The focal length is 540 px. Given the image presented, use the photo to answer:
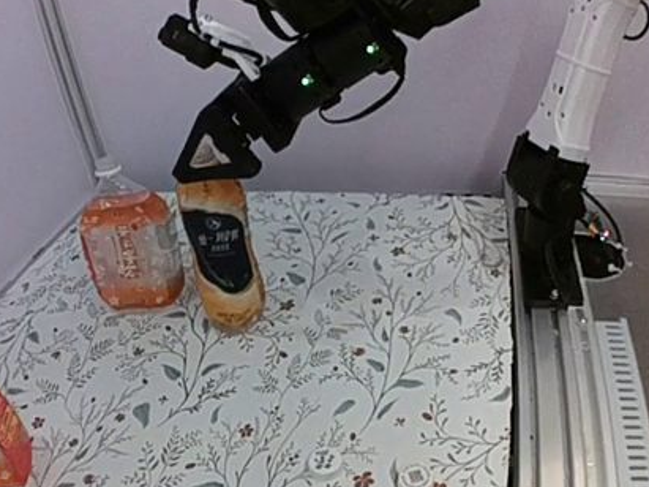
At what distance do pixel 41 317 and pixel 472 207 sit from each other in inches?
24.42

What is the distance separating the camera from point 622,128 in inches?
28.45

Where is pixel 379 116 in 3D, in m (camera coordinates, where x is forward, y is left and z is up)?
(0.814, -0.086, 0.196)

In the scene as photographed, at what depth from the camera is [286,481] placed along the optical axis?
0.429 m

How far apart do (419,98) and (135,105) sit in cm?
49.4

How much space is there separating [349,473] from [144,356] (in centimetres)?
27.8

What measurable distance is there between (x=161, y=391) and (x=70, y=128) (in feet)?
1.981

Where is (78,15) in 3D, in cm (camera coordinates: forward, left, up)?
(81.5, 42.2, 40.4)

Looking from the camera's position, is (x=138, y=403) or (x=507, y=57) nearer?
(x=138, y=403)

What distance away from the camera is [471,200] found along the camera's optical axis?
771 millimetres

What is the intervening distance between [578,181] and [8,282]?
804mm

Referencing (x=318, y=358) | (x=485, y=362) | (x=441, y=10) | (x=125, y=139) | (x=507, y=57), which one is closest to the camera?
(x=441, y=10)

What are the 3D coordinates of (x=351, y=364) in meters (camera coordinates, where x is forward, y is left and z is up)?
(0.535, -0.028, -0.122)

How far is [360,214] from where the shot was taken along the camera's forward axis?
0.769m

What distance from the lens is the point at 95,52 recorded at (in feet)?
2.797

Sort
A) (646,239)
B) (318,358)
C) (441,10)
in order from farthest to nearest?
1. (646,239)
2. (318,358)
3. (441,10)

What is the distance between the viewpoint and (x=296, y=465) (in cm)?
44.1

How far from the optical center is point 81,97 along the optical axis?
89.8 cm

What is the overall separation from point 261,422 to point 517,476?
238 mm

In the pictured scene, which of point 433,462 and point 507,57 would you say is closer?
point 433,462

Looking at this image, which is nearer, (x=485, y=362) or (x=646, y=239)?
(x=485, y=362)

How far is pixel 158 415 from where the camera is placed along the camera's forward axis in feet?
1.651

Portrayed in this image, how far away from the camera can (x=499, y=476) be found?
406 millimetres
